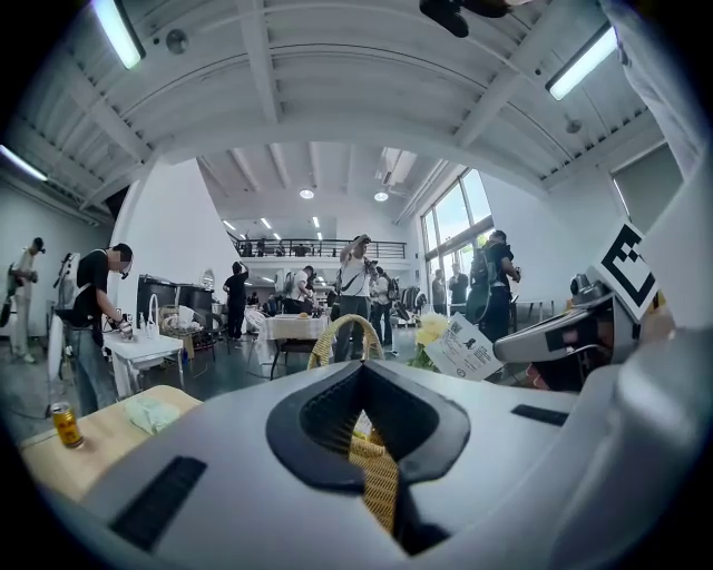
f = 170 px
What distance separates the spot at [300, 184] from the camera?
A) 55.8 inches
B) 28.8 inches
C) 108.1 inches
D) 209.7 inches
D) 209.7 inches

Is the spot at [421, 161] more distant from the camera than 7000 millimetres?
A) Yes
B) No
B) No

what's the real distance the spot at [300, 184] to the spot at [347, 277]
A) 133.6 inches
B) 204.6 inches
B) 204.6 inches

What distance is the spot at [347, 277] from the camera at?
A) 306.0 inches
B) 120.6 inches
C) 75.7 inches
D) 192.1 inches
C) 75.7 inches

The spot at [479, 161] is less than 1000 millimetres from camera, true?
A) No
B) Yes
A) No

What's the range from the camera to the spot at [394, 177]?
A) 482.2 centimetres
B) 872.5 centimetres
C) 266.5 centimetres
A) 482.2 centimetres

